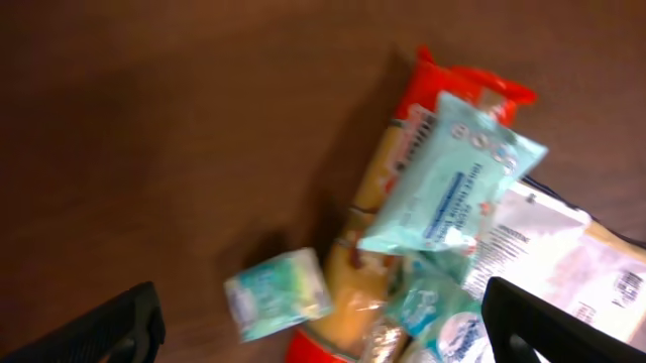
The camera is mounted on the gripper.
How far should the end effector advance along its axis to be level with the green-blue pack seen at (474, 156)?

~13.9 cm.

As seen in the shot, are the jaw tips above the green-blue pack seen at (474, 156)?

No.

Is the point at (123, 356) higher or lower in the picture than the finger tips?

Lower.

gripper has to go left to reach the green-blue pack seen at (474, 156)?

No.

